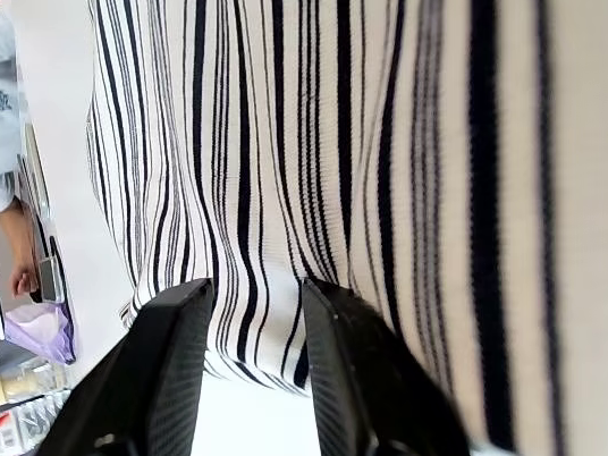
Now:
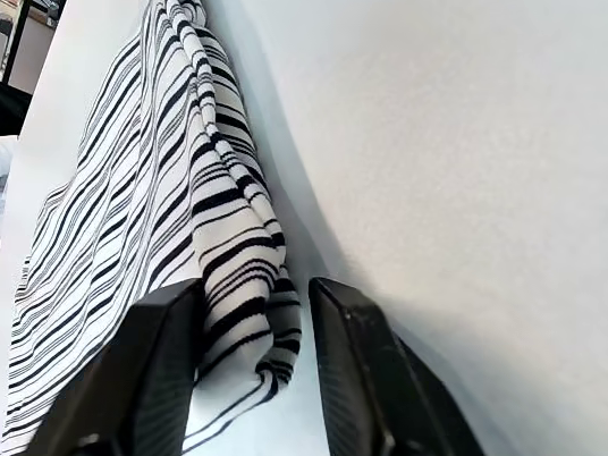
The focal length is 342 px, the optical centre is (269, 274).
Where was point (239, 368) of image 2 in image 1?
moved
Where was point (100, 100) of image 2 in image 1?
out of view
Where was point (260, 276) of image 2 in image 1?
moved
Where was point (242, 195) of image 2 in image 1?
moved
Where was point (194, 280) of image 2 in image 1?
moved
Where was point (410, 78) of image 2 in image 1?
out of view
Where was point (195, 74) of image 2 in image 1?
out of view
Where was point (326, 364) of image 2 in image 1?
on the gripper
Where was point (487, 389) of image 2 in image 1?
out of view
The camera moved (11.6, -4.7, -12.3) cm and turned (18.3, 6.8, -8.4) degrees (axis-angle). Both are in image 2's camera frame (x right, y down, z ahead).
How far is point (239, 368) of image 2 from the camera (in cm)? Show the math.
In image 1: it moved, so can't triangulate
Depth by eye ≈ 8.1 cm
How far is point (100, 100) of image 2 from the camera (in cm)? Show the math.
In image 1: out of view, so can't triangulate
Depth by eye ≈ 26.6 cm
